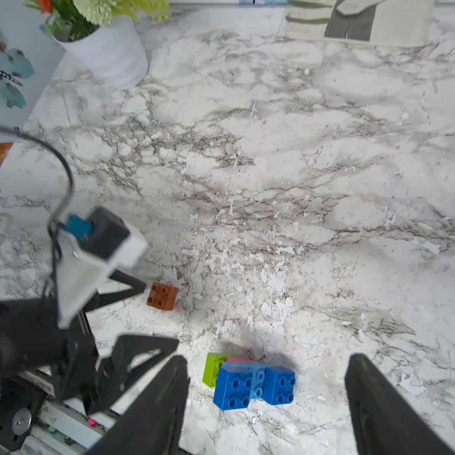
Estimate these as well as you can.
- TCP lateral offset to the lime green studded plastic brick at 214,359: 5.7 centimeters left
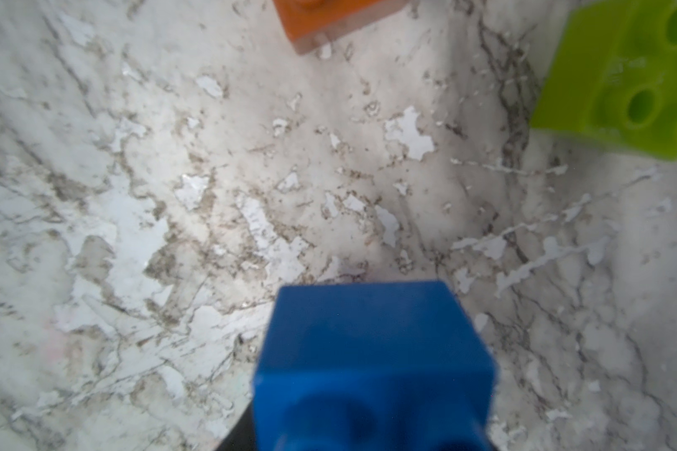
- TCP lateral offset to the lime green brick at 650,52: 7.0 centimeters right
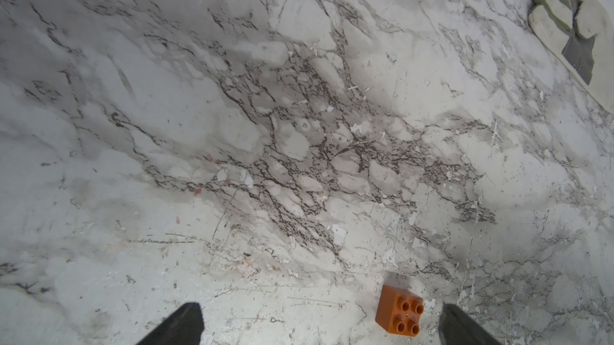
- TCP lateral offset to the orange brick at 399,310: 7.0 centimeters right
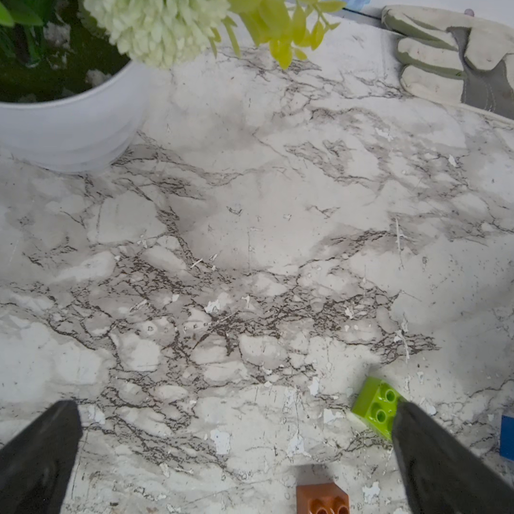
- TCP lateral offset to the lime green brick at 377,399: 11.2 centimeters right
